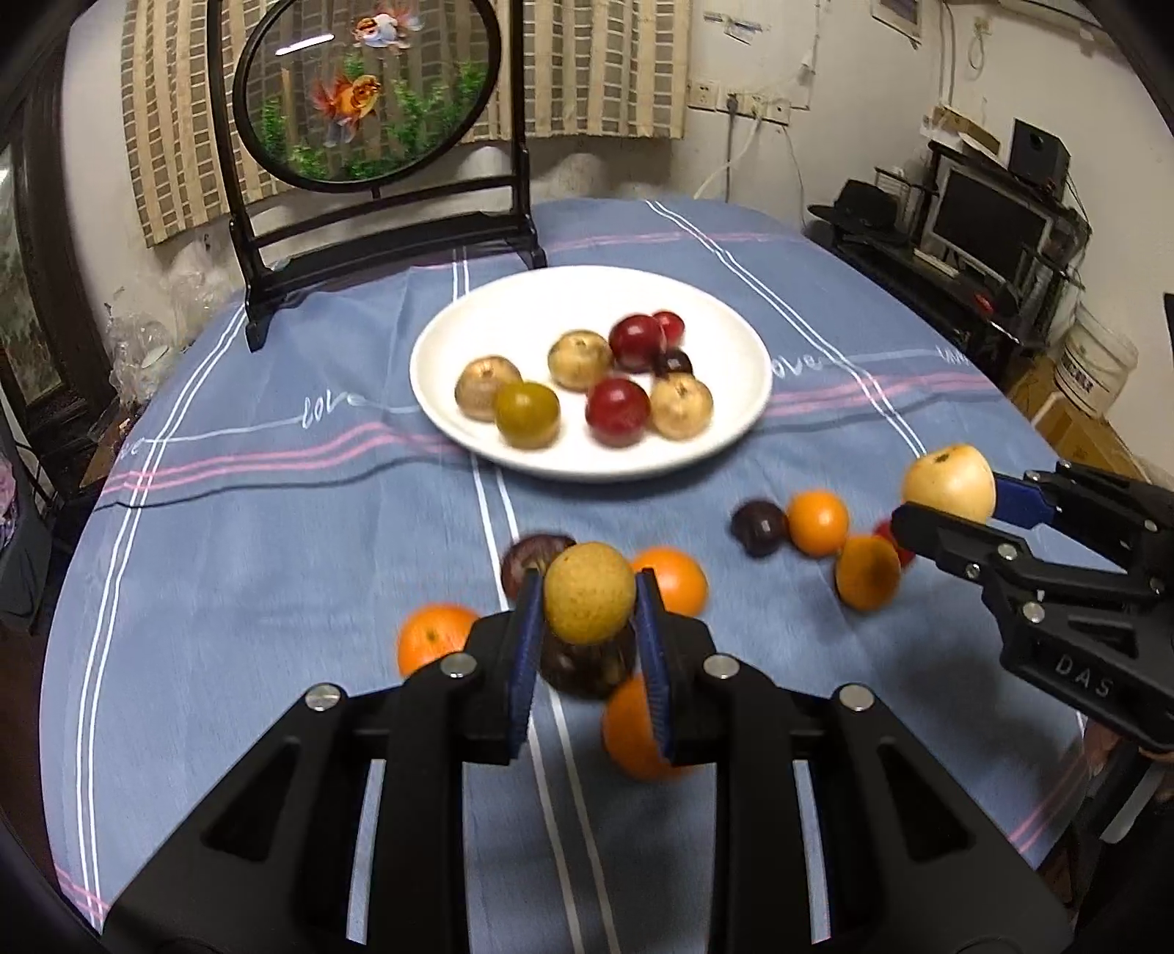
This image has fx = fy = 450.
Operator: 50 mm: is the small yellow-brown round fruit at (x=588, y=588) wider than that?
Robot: no
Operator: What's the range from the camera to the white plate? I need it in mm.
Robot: 374 mm
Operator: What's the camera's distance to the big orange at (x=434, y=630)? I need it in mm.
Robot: 166 mm
